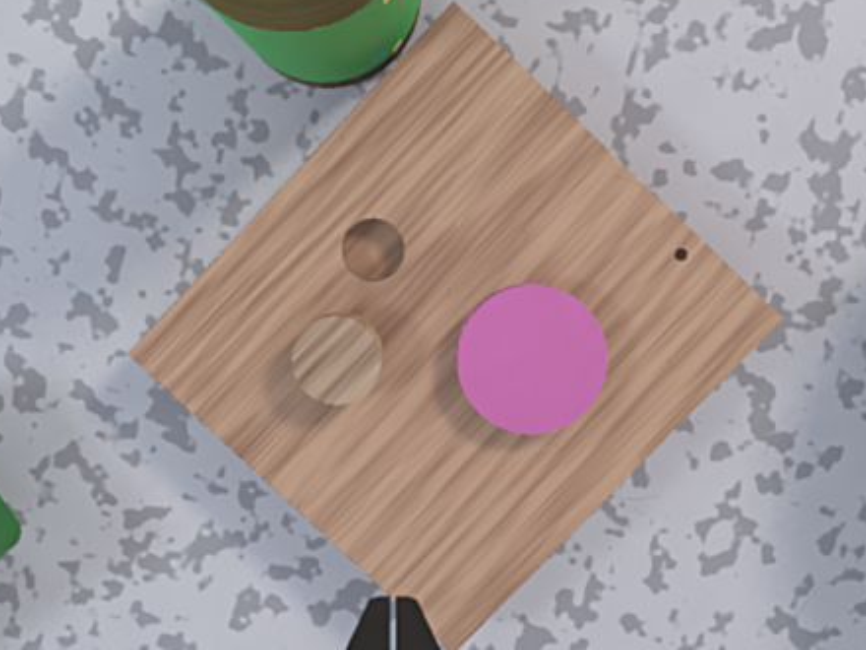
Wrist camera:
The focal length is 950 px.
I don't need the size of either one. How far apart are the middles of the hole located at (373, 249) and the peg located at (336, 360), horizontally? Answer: 3.5 cm.
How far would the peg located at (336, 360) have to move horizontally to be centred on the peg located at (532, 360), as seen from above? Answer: 6.0 cm.
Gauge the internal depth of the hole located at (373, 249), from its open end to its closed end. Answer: 0.8 cm.
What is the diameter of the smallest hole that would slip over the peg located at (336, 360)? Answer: 2.7 cm.
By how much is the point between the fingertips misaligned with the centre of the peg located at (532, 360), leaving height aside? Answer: 4.4 cm.
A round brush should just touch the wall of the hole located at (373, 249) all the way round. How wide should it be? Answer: 2.0 cm.
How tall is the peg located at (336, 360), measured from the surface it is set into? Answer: 1.3 cm.
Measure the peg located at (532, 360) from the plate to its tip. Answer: 1.0 cm.
